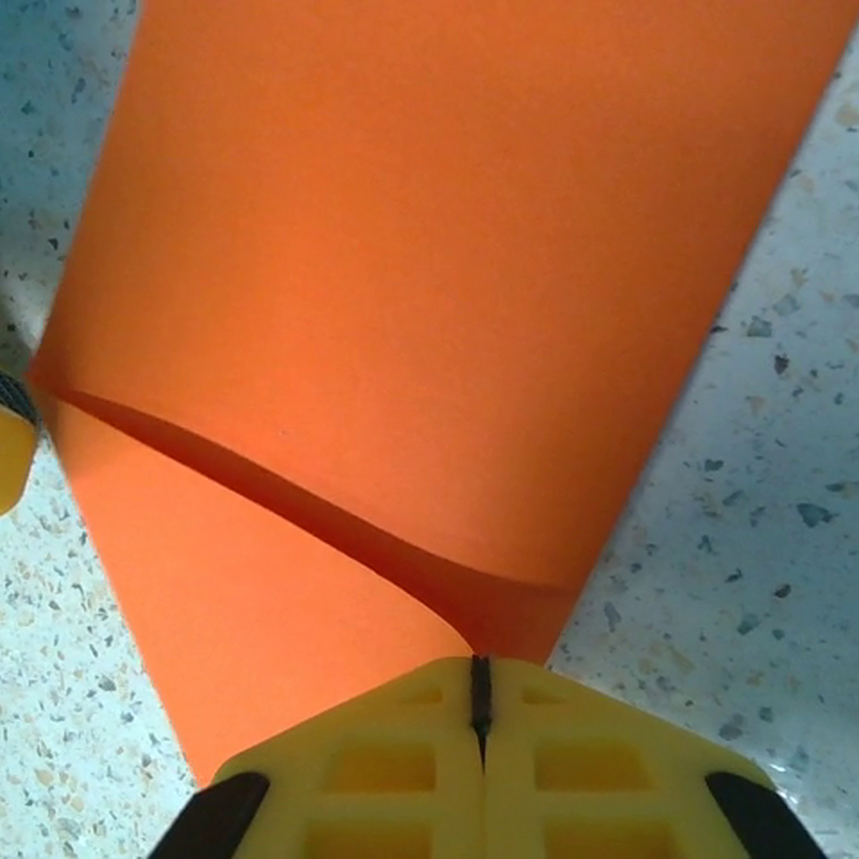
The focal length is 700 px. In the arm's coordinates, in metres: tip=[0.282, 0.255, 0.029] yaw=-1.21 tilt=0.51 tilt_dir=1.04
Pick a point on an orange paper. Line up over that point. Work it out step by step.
Orange paper: pixel (407, 255)
Going straight down, the gripper lands at: (525, 646)
Offset right in the picture ~ -0.018 m
Offset up in the picture ~ 0.062 m
Picture right, in the arm's axes = (cos(yaw), sin(yaw)) = (cos(-1.21), sin(-1.21)) = (0.353, -0.936)
Picture up, in the arm's axes = (-sin(yaw), cos(yaw)) = (0.936, 0.353)
Move = offset right * picture right + offset up * picture up = -0.018 * (0.353, -0.936) + 0.062 * (0.936, 0.353) = (0.052, 0.039) m
Target = tip + move = (0.282, 0.255) + (0.052, 0.039) = (0.334, 0.294) m
Length of the move = sqrt(0.052**2 + 0.039**2) = 0.065 m
Lined up before moving (within 0.02 m)? 0.065 >= 0.02, so no
